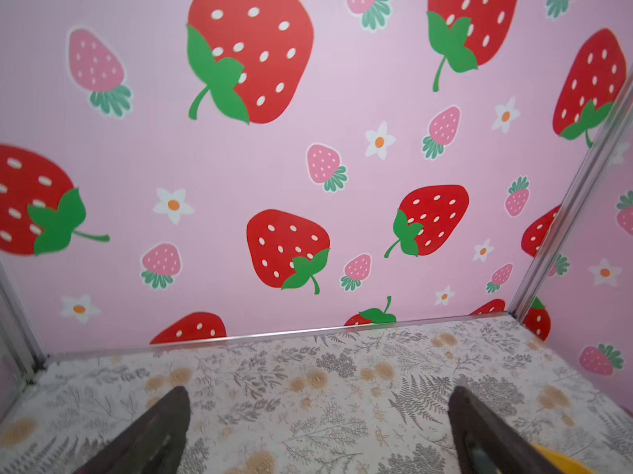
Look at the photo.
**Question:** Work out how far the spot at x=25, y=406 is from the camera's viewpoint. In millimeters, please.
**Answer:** Close to 426 millimeters.

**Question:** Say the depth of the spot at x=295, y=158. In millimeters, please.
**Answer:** Depth: 495 millimeters.

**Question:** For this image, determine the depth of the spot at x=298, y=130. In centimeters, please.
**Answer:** Estimated at 48 centimeters.

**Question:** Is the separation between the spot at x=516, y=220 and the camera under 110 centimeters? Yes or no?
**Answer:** yes

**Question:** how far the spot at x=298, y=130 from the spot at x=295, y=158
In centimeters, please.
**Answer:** The distance is about 5 centimeters.

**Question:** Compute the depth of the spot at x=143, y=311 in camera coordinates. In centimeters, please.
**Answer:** 54 centimeters.

